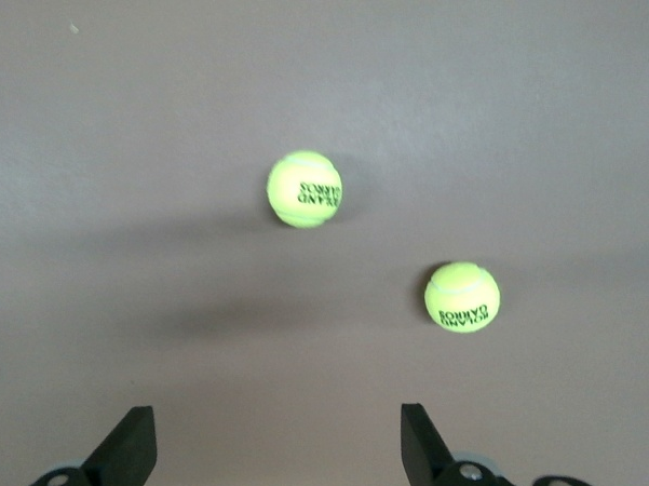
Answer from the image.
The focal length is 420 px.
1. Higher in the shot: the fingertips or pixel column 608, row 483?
In the shot, the fingertips appear higher than pixel column 608, row 483.
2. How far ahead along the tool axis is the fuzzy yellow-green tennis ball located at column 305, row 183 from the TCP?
About 201mm along the axis.
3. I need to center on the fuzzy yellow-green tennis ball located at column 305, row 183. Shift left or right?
Pretty sure it's right.
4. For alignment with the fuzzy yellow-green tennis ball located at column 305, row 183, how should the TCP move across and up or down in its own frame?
Move 12mm to the right and 103mm up.
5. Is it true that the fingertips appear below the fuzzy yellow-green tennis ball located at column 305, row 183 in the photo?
Yes.
